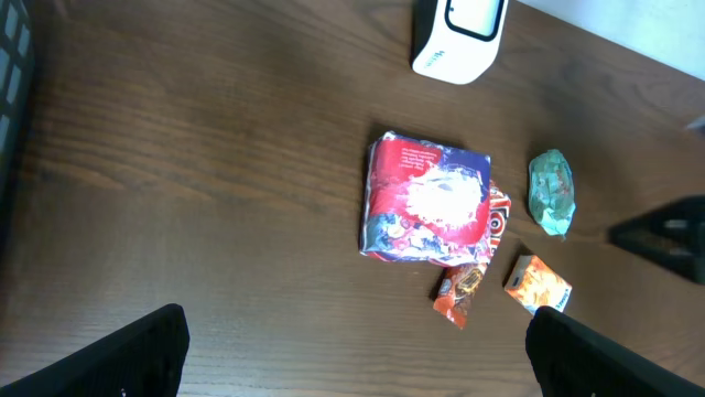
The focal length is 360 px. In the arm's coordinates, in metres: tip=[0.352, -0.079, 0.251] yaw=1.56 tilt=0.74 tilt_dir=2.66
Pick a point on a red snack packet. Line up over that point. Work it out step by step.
Red snack packet: pixel (464, 276)
Going straight down, the gripper lands at: (244, 283)
Error right in the image ≈ 0.225 m
Error up in the image ≈ 0.008 m
Image right, in the arm's axes = (cos(yaw), sin(yaw)) = (cos(1.56), sin(1.56)) = (0.011, 1.000)
Image up, in the arm's axes = (-sin(yaw), cos(yaw)) = (-1.000, 0.011)
Move = error right × image right + error up × image up = 0.225 × (0.011, 1.000) + 0.008 × (-1.000, 0.011) = (-0.006, 0.225) m
New position = tip + move = (0.352, -0.079) + (-0.006, 0.225) = (0.346, 0.146) m
Distance to move = √((-0.006)² + 0.225²) = 0.225 m
Lined up before the move (within 0.02 m)? 0.225 ≥ 0.02, so no
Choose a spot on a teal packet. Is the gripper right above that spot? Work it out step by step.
Teal packet: pixel (552, 189)
Going straight down, the gripper lands at: (244, 283)
Error right in the image ≈ 0.354 m
Error up in the image ≈ 0.114 m
Image right, in the arm's axes = (cos(yaw), sin(yaw)) = (cos(1.56), sin(1.56)) = (0.011, 1.000)
Image up, in the arm's axes = (-sin(yaw), cos(yaw)) = (-1.000, 0.011)
Move = error right × image right + error up × image up = 0.354 × (0.011, 1.000) + 0.114 × (-1.000, 0.011) = (-0.110, 0.355) m
New position = tip + move = (0.352, -0.079) + (-0.110, 0.355) = (0.242, 0.276) m
Distance to move = √((-0.110)² + 0.355²) = 0.372 m
Lined up (within 0.02 m)? 0.372 ≥ 0.02, so no
